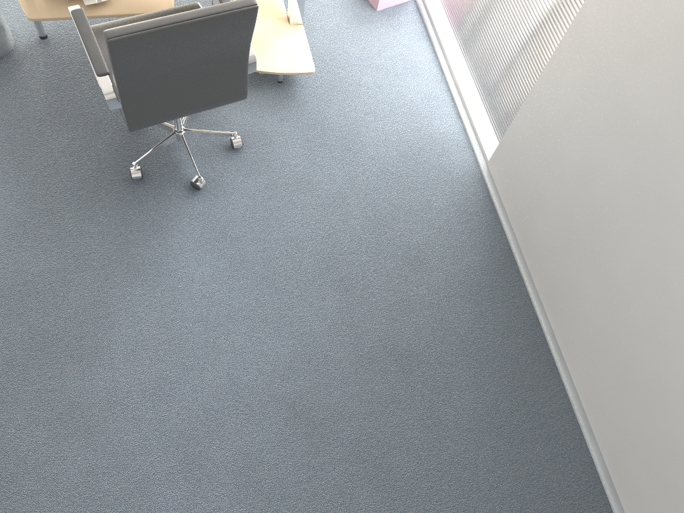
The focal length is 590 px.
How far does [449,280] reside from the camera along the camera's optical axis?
274cm

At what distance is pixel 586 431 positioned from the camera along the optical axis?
8.15ft

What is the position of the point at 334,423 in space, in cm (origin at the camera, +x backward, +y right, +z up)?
(-238, -3, -67)

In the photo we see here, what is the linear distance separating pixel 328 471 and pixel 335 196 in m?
1.25

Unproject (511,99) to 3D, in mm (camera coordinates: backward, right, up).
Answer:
(-2859, 817, 756)

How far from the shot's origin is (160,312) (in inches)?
97.7

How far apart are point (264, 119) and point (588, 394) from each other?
198cm

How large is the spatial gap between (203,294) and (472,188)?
1426 mm

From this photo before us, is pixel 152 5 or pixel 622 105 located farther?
pixel 152 5

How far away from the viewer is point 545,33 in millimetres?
2517

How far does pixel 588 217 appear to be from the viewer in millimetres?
2306

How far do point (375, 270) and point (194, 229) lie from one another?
84 centimetres

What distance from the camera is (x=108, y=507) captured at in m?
2.13

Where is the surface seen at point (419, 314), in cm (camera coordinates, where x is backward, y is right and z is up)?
(-264, 34, -26)

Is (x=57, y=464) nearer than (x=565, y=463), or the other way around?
(x=57, y=464)

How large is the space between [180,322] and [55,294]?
1.73ft

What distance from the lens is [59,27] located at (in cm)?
310

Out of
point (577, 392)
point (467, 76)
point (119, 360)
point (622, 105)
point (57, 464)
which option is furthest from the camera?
point (467, 76)

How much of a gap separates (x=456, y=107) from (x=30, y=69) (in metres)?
2.20

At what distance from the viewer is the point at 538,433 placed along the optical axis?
2.47 metres

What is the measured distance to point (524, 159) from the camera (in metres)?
2.69

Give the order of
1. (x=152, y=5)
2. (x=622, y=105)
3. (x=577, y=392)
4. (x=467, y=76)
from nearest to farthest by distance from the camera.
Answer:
(x=622, y=105) → (x=577, y=392) → (x=152, y=5) → (x=467, y=76)
